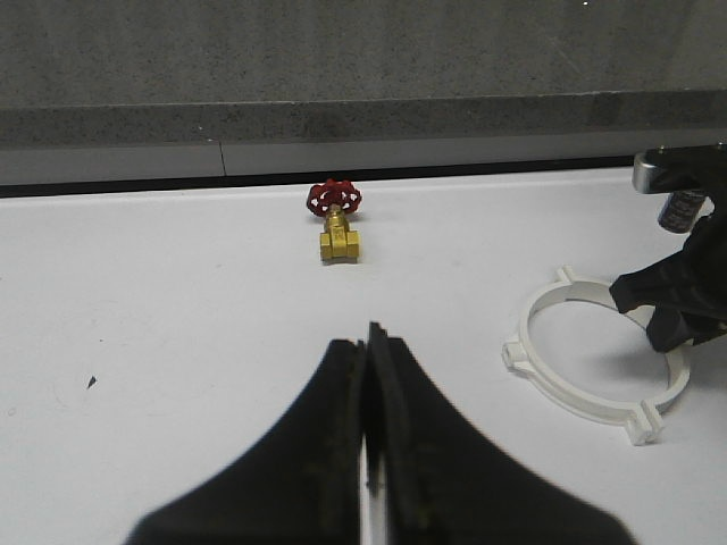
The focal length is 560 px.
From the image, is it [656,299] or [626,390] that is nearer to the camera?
[656,299]

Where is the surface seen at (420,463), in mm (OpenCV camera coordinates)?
(7, 27, 69)

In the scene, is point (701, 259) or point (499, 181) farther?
point (499, 181)

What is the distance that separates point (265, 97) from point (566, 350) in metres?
0.342

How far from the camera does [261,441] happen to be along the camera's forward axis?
7.7cm

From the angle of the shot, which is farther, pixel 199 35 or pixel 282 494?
pixel 199 35

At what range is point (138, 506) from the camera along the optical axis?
335 millimetres

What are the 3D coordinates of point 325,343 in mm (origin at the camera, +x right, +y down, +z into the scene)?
(-30, 74, 431)

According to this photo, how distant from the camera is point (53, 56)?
1.857 feet

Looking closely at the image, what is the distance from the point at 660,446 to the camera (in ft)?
1.219

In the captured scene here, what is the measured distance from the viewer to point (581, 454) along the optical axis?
367mm

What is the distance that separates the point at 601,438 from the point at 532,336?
9.1 cm

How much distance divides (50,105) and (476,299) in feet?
1.338

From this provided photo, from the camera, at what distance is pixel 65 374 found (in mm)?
402

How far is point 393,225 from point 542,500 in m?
0.479

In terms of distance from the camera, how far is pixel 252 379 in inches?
15.87

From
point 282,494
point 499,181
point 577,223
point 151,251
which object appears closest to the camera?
point 282,494

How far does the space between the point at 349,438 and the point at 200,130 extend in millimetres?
489

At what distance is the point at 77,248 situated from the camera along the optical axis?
1.644ft

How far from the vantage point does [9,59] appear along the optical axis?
556 mm

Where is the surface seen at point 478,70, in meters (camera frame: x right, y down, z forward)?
(0.116, -0.179, 0.569)

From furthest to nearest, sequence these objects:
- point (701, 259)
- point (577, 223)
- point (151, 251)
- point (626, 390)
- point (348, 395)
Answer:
1. point (577, 223)
2. point (151, 251)
3. point (626, 390)
4. point (701, 259)
5. point (348, 395)

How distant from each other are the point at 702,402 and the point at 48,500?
43.5 cm
